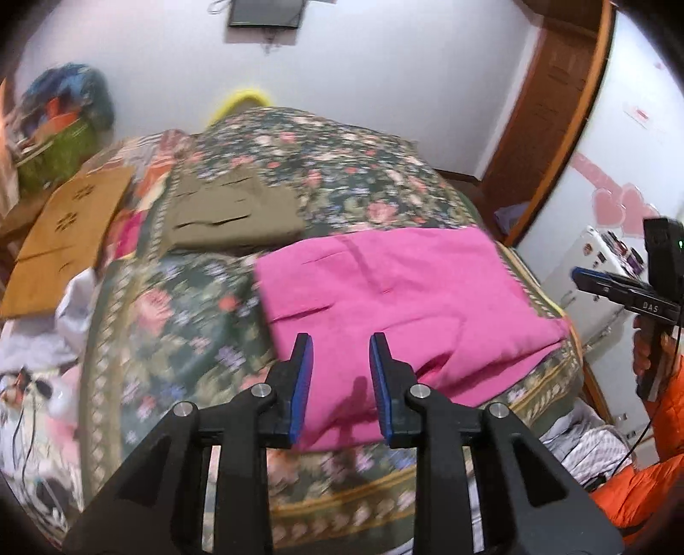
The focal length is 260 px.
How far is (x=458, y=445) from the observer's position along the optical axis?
5.4 cm

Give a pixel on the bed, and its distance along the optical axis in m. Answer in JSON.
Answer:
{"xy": [180, 308], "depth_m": 0.240}

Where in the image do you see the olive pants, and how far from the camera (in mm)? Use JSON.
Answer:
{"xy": [231, 214], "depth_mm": 357}

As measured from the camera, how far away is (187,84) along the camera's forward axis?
962mm

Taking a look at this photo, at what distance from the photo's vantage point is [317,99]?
1.341 metres

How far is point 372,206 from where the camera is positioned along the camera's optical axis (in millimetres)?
471

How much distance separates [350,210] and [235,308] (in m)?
0.269

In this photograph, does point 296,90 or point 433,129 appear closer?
point 296,90

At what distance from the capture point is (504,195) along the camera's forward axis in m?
1.926

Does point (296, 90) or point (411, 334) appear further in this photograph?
point (296, 90)

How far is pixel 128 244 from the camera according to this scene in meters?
0.325

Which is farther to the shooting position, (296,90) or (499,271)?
(296,90)

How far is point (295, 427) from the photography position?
0.225 feet

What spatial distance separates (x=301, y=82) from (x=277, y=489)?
169.1cm

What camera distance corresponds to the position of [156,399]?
173 mm

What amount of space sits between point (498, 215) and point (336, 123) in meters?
1.528

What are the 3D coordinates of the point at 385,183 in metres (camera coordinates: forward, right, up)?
(0.507, 0.085, 0.186)

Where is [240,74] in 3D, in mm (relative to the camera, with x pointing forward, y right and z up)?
(1057, -571, 1113)

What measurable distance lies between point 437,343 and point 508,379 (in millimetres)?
88

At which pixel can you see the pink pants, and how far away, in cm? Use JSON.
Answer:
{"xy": [398, 295], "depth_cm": 23.4}
